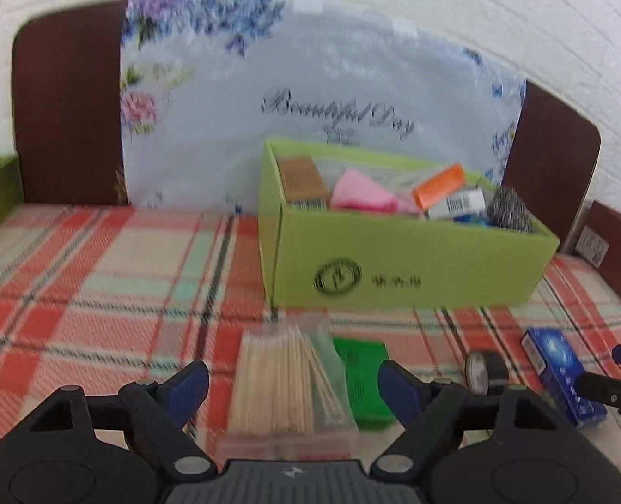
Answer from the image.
Find the real distance, not the image one, between the spot at pixel (81, 70) and the spot at pixel (404, 212). I need it in mm. Tell me briefly. -> My estimate is 367 mm.
distance the spot at pixel (358, 196) and the spot at pixel (532, 112)
I need it in mm. Tell me briefly. -> Roughly 332 mm.
Tell me the distance between the spot at pixel (495, 201) and the spot at pixel (301, 4). I need it in mm. Tell me briefly. -> They're about 291 mm apart.
which is deeper the spot at pixel (495, 201) or the spot at pixel (404, 212)
Tell me briefly. -> The spot at pixel (495, 201) is more distant.
